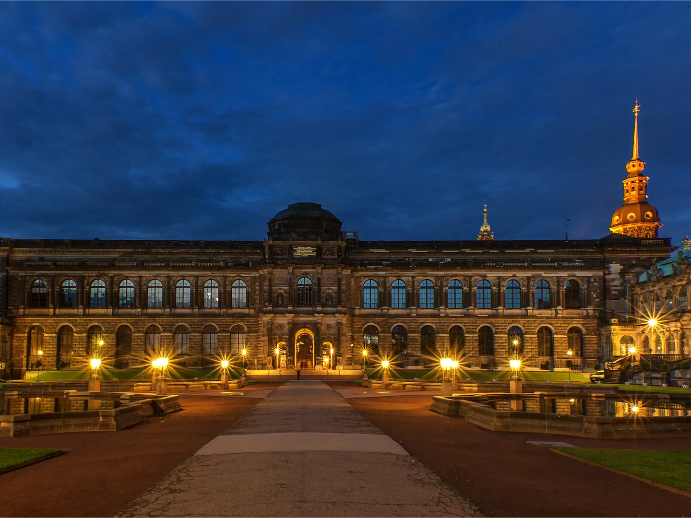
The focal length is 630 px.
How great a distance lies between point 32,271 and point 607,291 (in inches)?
2758

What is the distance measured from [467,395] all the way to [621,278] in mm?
55771

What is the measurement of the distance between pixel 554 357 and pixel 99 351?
2142 inches

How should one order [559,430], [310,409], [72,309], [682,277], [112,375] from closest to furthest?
1. [559,430]
2. [310,409]
3. [112,375]
4. [682,277]
5. [72,309]

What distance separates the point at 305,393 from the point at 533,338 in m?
46.0

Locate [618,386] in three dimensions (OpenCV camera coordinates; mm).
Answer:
(18824, 8825, 44969)

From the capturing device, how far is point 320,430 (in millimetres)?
21065

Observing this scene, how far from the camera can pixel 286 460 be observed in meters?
15.7

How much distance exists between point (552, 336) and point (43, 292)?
62.2 m

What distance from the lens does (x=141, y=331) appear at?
75.8m

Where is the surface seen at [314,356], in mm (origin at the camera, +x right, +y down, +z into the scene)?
(-3799, 11638, 75532)

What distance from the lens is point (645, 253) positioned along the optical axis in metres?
80.3

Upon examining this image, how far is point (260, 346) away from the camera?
7508 centimetres

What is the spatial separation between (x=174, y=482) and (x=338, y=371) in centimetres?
5716

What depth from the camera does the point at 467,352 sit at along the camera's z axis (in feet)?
254

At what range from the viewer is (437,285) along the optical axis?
78.7 m

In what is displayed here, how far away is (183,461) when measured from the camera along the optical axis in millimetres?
16303

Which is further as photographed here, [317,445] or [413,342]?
[413,342]

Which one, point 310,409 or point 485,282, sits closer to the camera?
point 310,409

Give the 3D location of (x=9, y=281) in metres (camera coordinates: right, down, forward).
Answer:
(-41.26, 2.75, 75.27)

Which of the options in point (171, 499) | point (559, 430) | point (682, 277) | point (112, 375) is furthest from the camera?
point (682, 277)

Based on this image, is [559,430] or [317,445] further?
[559,430]

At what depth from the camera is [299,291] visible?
76298 mm
